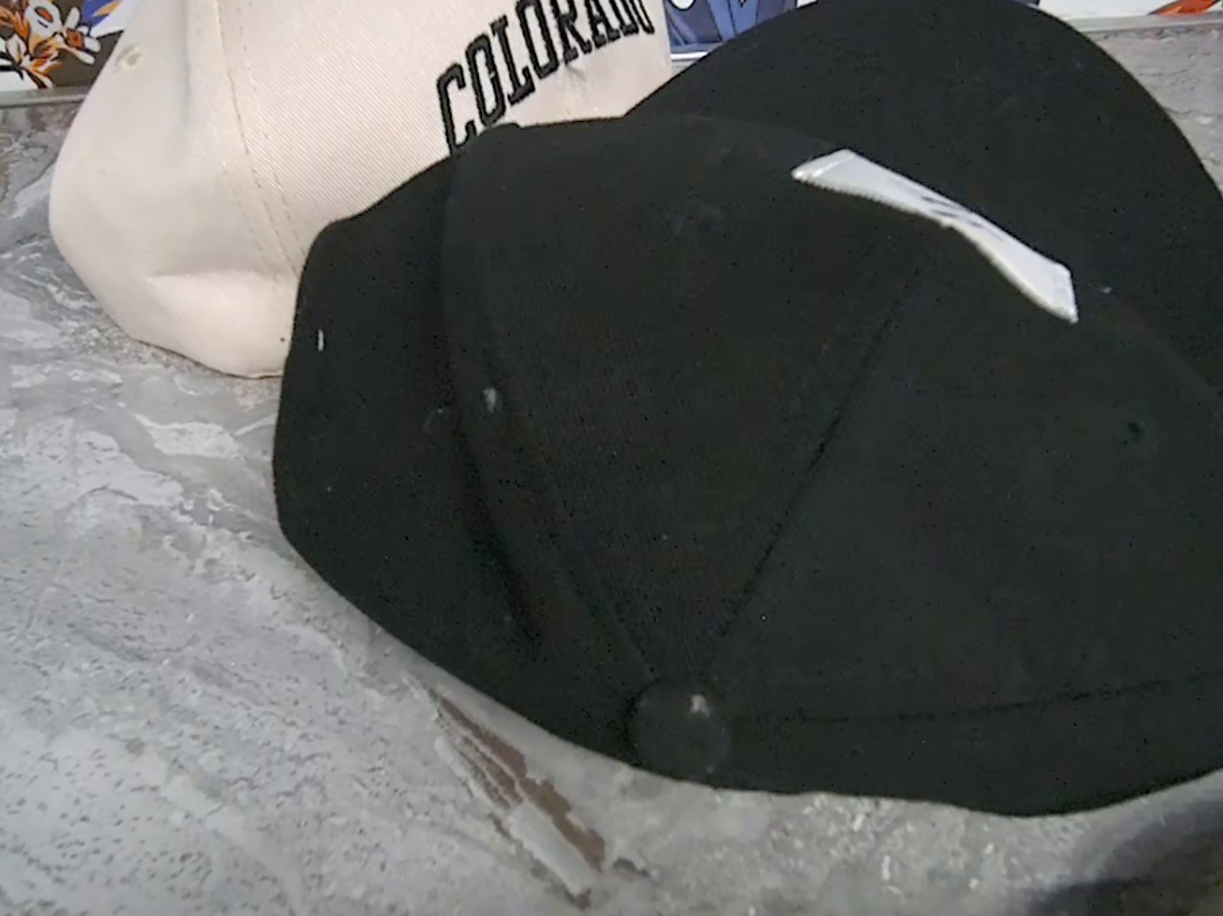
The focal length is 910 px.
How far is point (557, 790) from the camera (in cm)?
17.4
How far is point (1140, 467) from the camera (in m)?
0.126
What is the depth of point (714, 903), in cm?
15.9
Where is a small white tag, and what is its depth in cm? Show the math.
Position in the image: (838, 173)
Edges: (816, 159), (1073, 294)
Apparent span = √((1073 - 816)² + (294 - 159)²) = 290 px
Real span ≈ 4.6 cm
Distance = focal length × real span / apparent span = 910 × 4.6 / 290 = 14.4 cm
